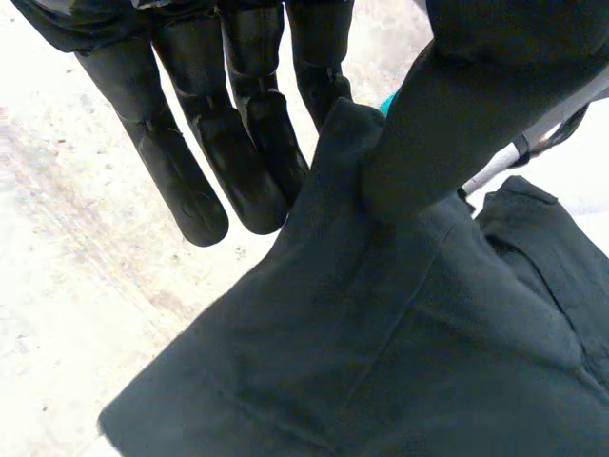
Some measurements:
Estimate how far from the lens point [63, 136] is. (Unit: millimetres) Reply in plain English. The estimated depth of point [63, 136] from the camera is 624 mm.
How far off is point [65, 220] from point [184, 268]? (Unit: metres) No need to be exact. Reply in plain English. Point [184, 268] and point [65, 220] sit about 0.22 m from each other.
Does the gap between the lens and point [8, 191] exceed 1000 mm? no
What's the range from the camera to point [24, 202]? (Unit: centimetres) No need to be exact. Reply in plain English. Looking through the camera, point [24, 202] is about 59 cm away.
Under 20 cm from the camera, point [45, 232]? no
